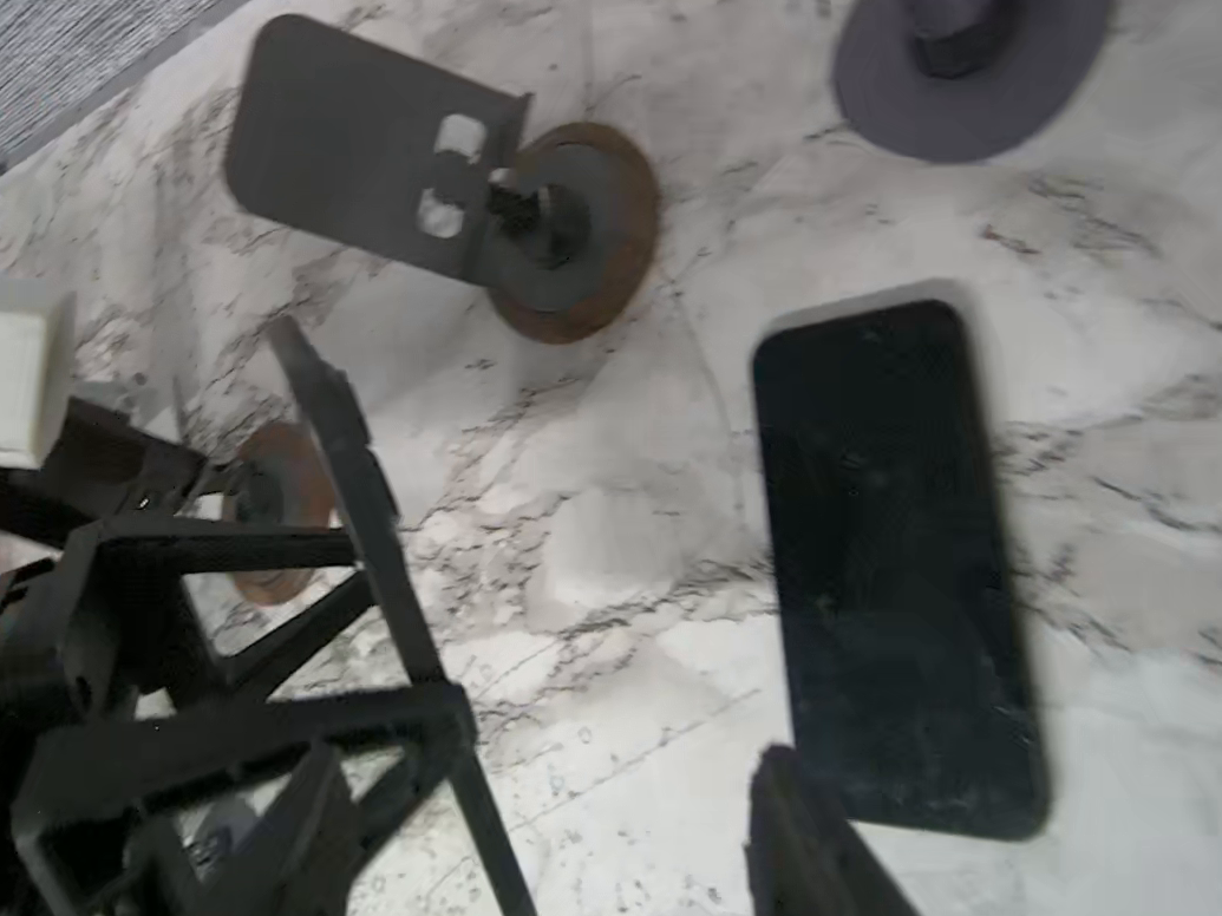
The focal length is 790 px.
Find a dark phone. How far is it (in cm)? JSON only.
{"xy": [909, 685], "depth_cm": 23.7}
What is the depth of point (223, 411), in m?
0.49
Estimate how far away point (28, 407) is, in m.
0.15
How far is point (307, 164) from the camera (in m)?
0.28
